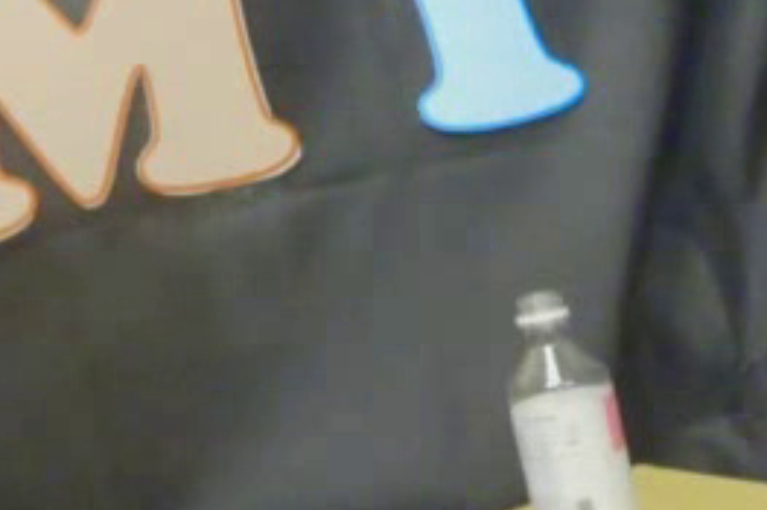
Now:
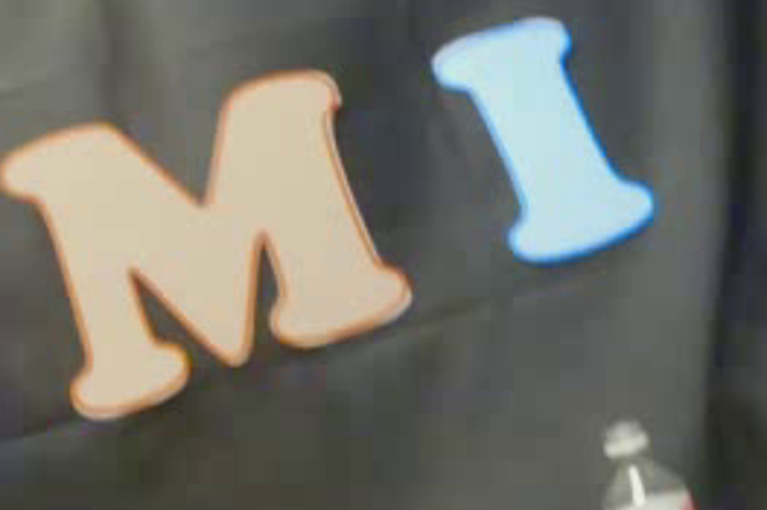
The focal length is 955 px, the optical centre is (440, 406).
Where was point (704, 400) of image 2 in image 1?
[619, 303]
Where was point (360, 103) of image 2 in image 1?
out of view
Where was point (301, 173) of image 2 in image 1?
[195, 9]
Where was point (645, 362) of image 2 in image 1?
[557, 254]
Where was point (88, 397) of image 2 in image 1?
out of view
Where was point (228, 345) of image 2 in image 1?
[85, 186]
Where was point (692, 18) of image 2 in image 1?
out of view
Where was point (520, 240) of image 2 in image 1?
[431, 106]
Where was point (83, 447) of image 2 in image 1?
out of view
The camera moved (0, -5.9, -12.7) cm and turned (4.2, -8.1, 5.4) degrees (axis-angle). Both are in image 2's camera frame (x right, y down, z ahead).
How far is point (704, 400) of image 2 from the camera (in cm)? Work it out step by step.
Same point in image 1: (619, 303)
Lens distortion: too large to triangulate
Depth by eye ≈ 103.2 cm
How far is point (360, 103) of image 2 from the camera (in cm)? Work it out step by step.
Same point in image 1: out of view, so can't triangulate
Depth by eye ≈ 102.5 cm
